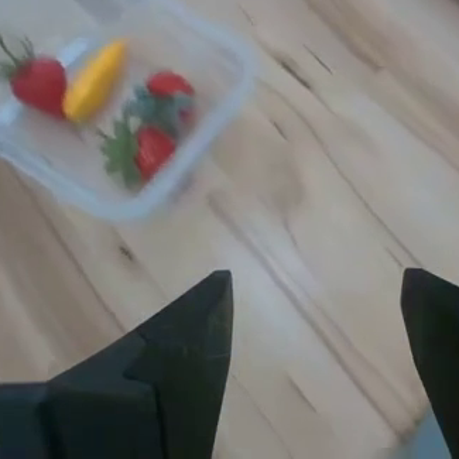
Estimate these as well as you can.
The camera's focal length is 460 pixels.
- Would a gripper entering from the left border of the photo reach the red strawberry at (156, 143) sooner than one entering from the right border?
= yes
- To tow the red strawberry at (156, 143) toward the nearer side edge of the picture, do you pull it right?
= no
